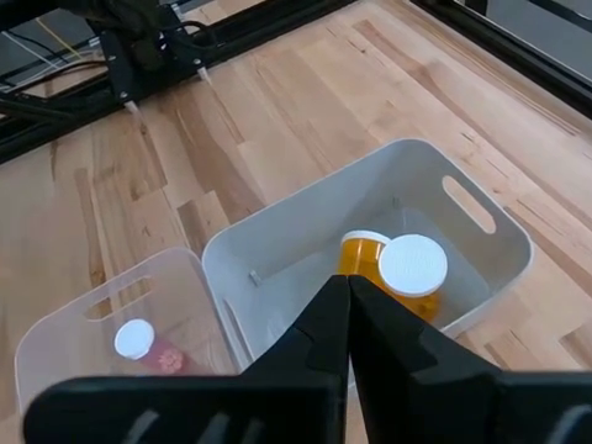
For this image, is the surface at column 556, row 215 less than 0.55 metres away from the camera?
(a) Yes
(b) No
Answer:
(a) Yes
How far back from the lens is the surface at column 70, row 80?
(a) 2.825 metres
(b) 0.624 metres
(c) 6.012 metres
(d) 1.327 metres
Answer:
(b) 0.624 metres
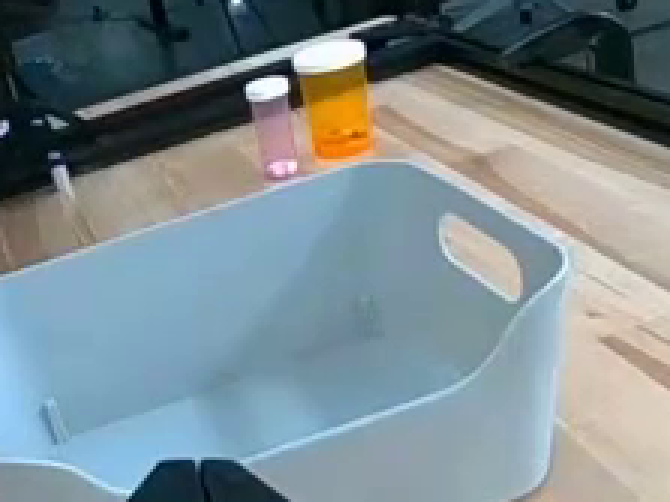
For this image, is the surface at column 328, row 488 less than 0.6 metres away from the camera?
(a) Yes
(b) No
Answer:
(a) Yes
How far back from the lens is the surface at column 518, row 160?
(a) 0.611 metres
(b) 1.214 metres
Answer:
(a) 0.611 metres
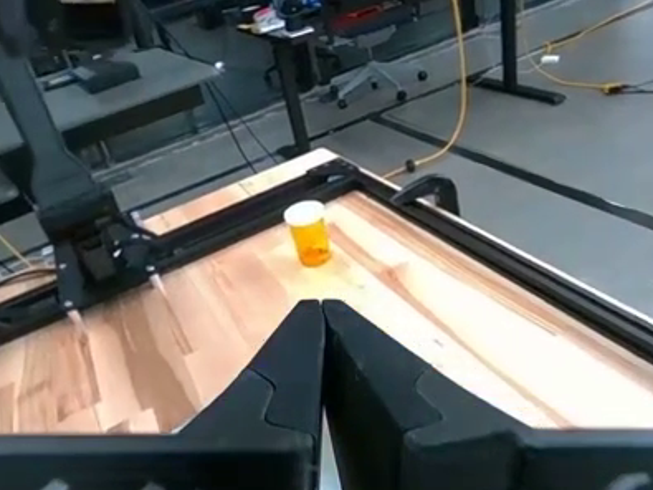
For this image, is the surface at column 491, row 187 less than 6 metres away from the camera?
(a) Yes
(b) No
Answer:
(a) Yes
How far back from the lens is the surface at column 285, row 35?
(a) 2.477 metres
(b) 1.464 metres
(c) 7.086 metres
(d) 4.189 metres
Answer:
(a) 2.477 metres
